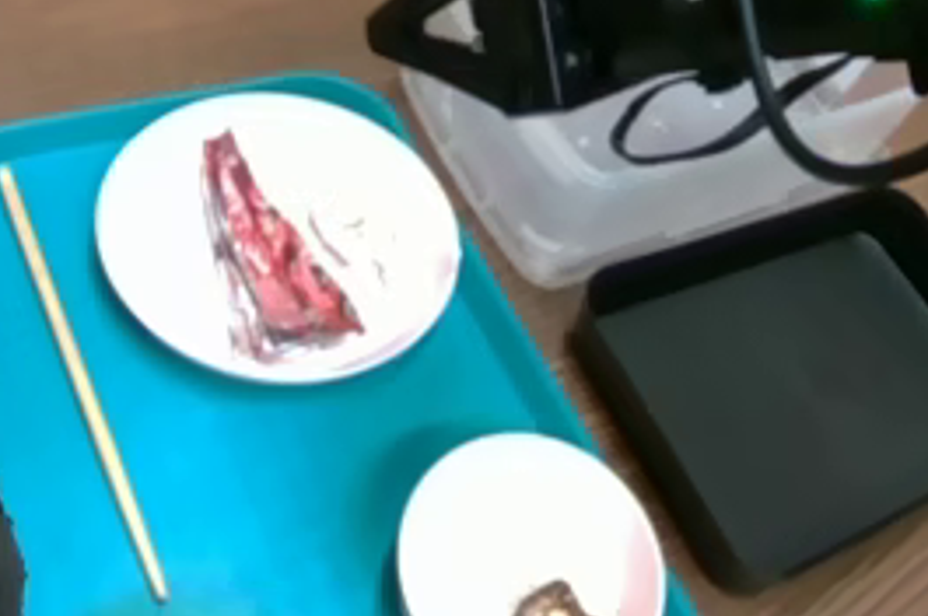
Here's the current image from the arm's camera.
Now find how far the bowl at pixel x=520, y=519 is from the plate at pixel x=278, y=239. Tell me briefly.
They're about 19.4 cm apart.
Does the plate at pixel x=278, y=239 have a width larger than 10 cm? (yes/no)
yes
